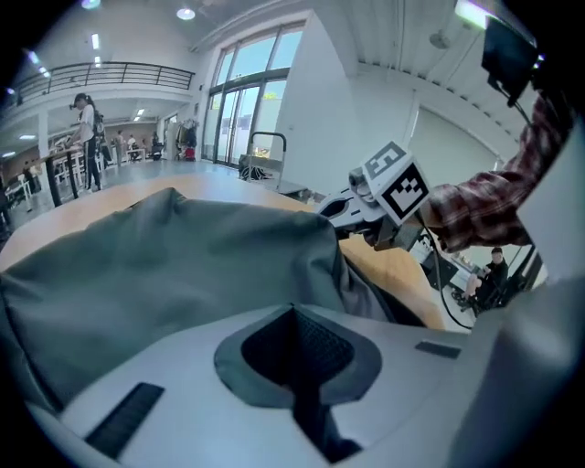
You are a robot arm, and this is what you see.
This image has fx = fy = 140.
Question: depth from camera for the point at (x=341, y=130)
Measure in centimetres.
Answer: 196 cm

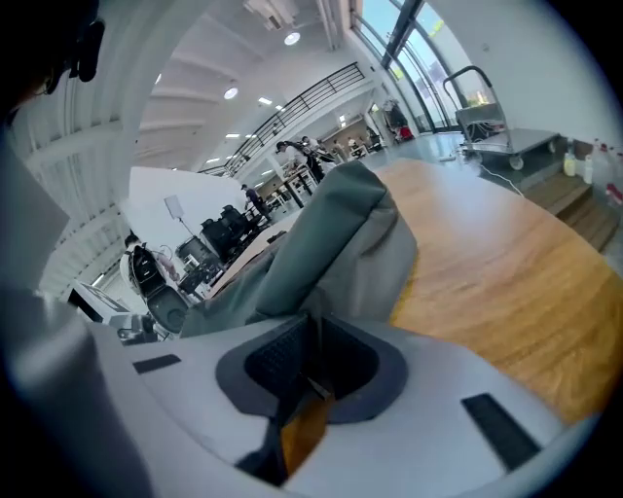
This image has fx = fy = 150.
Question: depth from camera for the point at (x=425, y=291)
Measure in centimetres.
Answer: 13 cm

